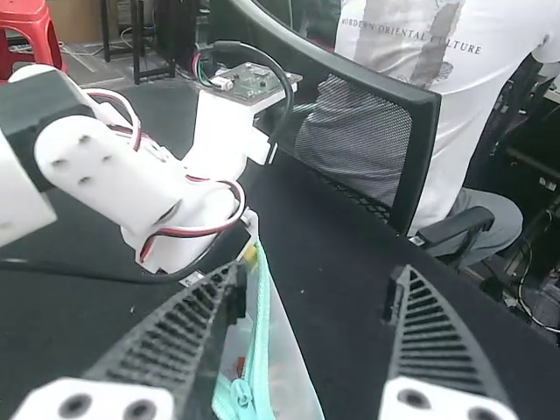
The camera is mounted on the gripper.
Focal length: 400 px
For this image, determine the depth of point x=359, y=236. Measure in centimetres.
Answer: 52.1 centimetres.
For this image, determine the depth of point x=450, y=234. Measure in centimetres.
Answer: 67.9 centimetres.
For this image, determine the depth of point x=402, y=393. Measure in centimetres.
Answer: 7.5 centimetres.
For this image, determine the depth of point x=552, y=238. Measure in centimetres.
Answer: 117.3 centimetres.
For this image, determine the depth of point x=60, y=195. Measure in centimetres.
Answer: 48.5 centimetres.
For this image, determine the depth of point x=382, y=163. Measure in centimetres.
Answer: 58.9 centimetres.
